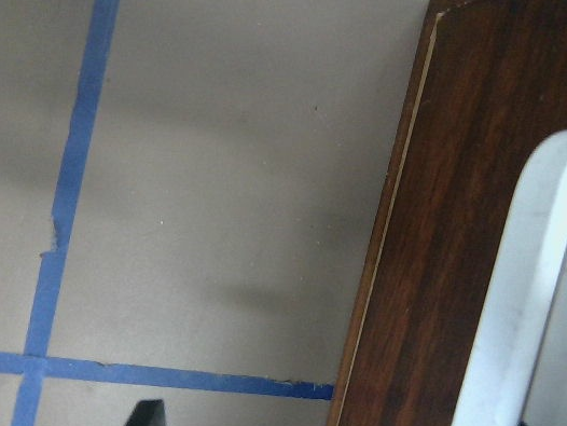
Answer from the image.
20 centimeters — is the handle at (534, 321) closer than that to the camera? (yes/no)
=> Yes.
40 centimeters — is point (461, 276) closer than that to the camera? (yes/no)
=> Yes.
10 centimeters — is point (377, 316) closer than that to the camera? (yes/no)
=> No.
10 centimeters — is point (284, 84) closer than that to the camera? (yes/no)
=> No.
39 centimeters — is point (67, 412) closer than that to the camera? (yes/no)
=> Yes.
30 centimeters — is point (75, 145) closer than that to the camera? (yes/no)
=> Yes.
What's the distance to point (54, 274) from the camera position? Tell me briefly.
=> Depth: 22.9 centimeters.
